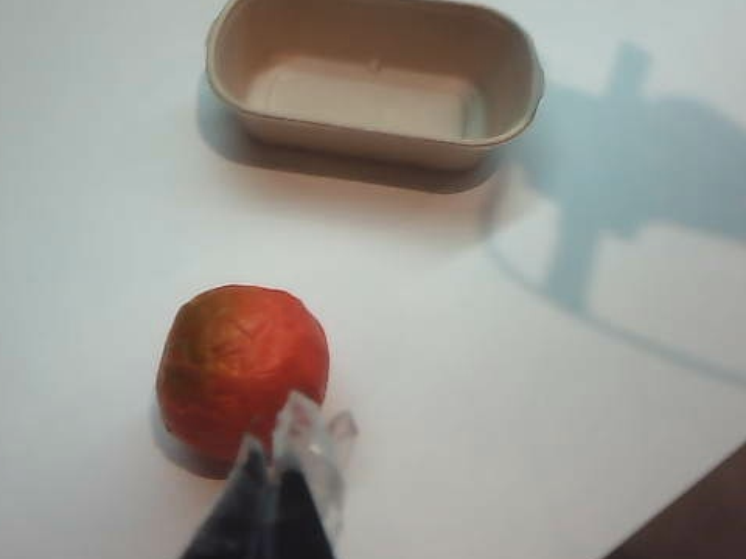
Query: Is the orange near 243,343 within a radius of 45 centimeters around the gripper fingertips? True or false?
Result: True
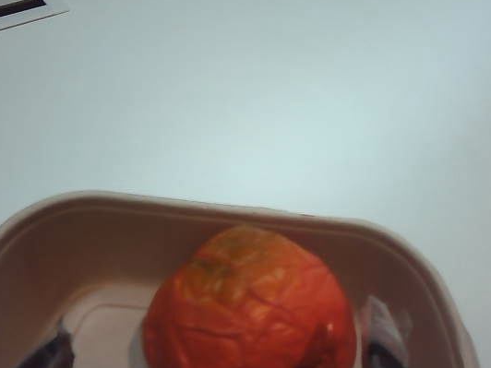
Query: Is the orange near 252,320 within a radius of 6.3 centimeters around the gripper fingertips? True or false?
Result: True
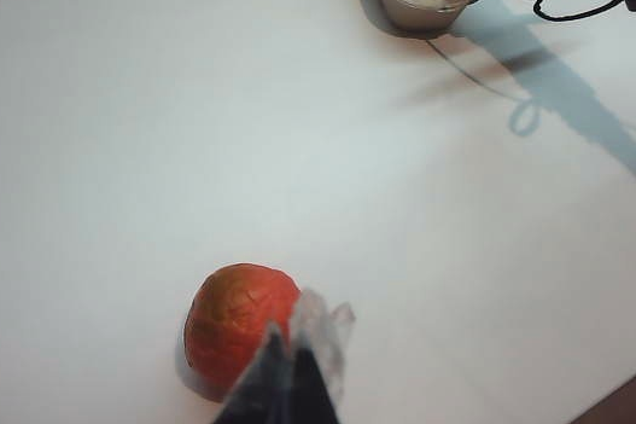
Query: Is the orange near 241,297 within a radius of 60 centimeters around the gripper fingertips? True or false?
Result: True
